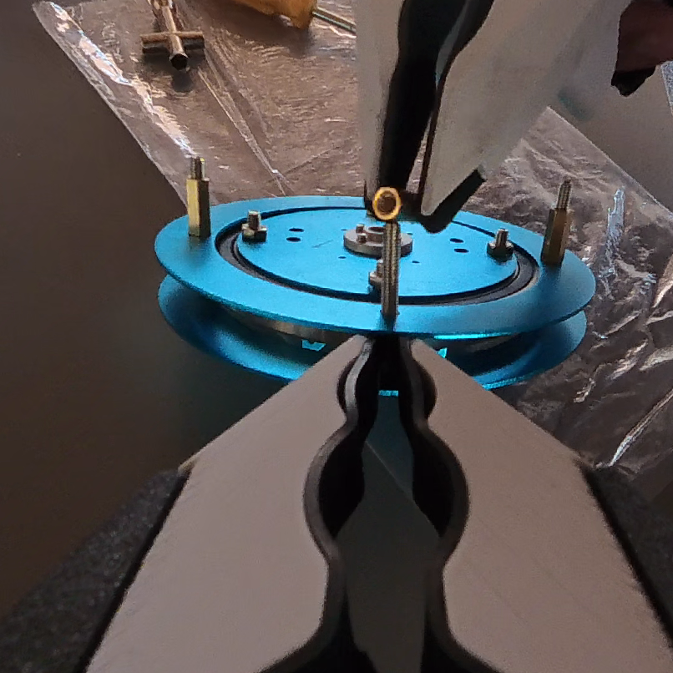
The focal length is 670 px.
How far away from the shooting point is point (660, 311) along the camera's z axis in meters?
0.244

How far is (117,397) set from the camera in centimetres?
20.1

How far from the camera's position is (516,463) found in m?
0.092

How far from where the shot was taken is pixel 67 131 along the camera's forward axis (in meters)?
0.272

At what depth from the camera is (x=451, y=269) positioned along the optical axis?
177 mm

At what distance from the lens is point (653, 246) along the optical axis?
0.872 feet
